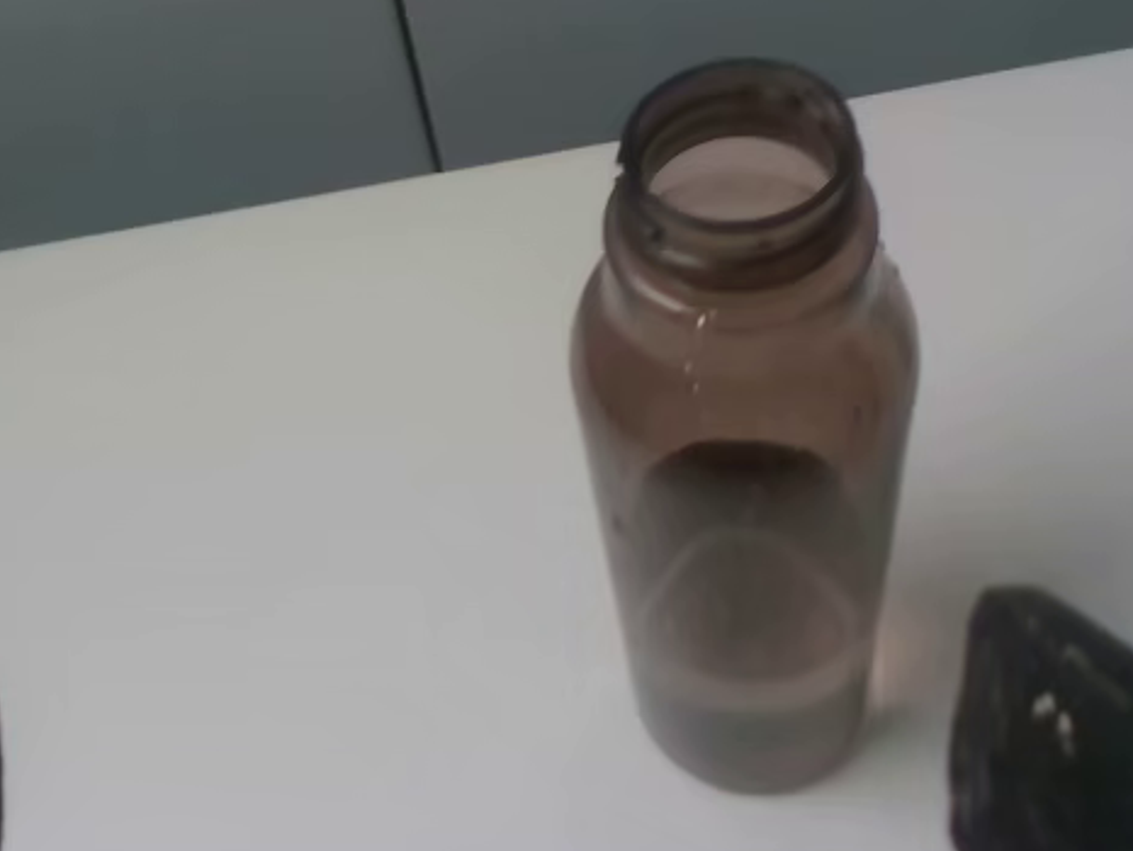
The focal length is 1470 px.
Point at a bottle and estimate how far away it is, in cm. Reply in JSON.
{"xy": [747, 485], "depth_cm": 27.0}
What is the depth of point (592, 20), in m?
0.658
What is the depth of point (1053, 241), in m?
0.475
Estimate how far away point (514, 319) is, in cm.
49.5
